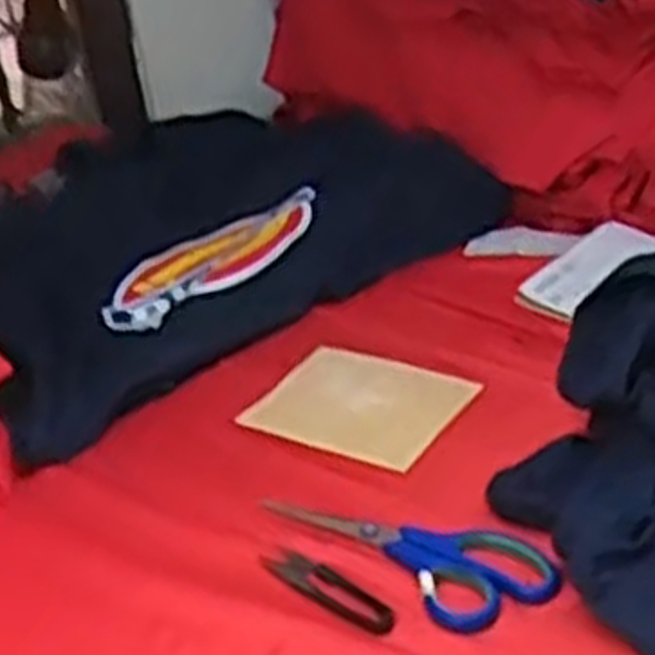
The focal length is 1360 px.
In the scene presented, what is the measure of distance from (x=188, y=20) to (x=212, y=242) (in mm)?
388

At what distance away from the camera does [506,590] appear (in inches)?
28.08

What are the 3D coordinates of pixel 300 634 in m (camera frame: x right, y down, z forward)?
(-0.014, 0.159, 0.695)

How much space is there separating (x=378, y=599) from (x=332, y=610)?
2.5 cm

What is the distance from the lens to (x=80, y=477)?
2.766ft

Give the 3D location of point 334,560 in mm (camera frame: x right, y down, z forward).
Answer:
(4, 130, 750)

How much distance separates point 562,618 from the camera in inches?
26.90

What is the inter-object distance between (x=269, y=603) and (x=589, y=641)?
170mm

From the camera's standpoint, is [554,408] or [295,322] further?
[295,322]

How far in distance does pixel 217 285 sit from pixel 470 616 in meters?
0.416

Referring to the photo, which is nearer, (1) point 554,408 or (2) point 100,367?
(1) point 554,408

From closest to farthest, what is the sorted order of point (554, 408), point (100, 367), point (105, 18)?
point (554, 408) < point (100, 367) < point (105, 18)

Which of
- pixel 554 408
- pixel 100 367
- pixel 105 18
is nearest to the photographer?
pixel 554 408

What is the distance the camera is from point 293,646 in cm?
68.8

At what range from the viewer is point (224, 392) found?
935 millimetres

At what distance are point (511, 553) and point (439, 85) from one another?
521 millimetres

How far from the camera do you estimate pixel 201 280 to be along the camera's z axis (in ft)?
3.426

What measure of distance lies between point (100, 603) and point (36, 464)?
135mm

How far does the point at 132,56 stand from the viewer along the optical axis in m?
1.455

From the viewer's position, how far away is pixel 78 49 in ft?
5.056

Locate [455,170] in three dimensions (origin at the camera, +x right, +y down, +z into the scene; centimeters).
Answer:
(11.0, -13.4, 117.9)

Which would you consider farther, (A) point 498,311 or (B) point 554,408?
(A) point 498,311

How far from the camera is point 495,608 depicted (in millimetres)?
693
